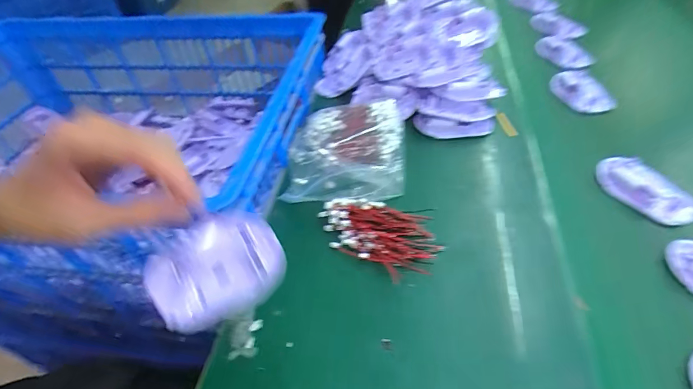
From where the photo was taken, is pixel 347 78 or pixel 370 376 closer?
pixel 370 376

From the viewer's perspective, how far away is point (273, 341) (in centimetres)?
32.9

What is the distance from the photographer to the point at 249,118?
0.751m

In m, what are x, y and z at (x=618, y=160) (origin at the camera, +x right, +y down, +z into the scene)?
(0.304, -0.038, 0.421)

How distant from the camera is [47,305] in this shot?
1.901 ft

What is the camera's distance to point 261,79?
0.726m

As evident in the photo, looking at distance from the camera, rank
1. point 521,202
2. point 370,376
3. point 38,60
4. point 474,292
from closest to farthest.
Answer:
point 370,376 → point 474,292 → point 521,202 → point 38,60

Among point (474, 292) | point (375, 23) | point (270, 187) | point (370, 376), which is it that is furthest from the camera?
point (375, 23)

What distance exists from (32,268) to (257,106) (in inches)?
16.97

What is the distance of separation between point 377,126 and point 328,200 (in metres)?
0.118

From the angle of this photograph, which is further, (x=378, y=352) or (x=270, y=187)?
(x=270, y=187)

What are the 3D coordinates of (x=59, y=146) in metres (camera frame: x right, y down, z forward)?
(-0.160, -0.027, 0.216)

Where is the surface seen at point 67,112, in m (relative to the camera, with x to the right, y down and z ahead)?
(-0.588, -0.173, 0.815)

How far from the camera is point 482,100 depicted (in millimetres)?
496

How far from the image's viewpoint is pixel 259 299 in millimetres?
297

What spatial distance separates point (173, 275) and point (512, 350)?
0.263 meters

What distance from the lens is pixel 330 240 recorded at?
1.305 feet

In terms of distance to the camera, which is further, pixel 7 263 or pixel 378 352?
pixel 7 263

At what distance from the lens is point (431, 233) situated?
0.384 m

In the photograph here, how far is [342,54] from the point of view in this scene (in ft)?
2.100

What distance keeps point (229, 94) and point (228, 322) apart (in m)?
0.550

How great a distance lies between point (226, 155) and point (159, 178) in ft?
1.434

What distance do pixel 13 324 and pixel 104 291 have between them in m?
0.287
